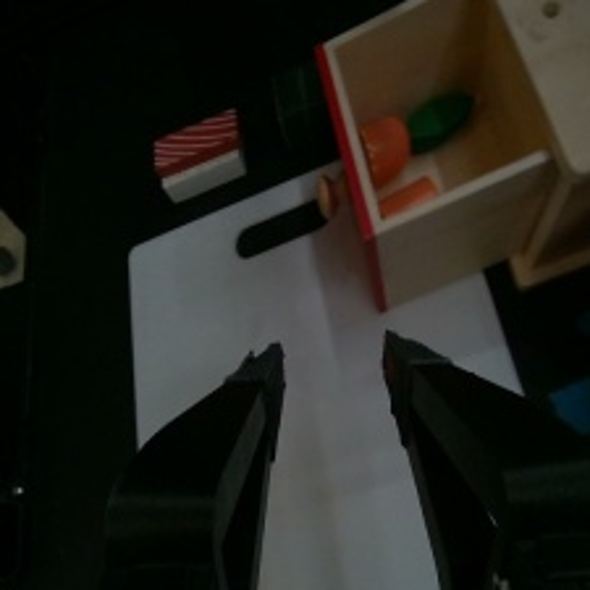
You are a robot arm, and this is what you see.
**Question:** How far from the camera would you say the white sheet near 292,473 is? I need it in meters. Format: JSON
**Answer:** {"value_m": 0.288}

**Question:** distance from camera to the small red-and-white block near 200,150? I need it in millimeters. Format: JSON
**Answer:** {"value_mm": 349}

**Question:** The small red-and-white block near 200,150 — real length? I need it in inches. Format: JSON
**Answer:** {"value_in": 3.0}

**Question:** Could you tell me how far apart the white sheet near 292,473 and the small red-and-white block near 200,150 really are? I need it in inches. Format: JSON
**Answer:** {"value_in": 8.4}

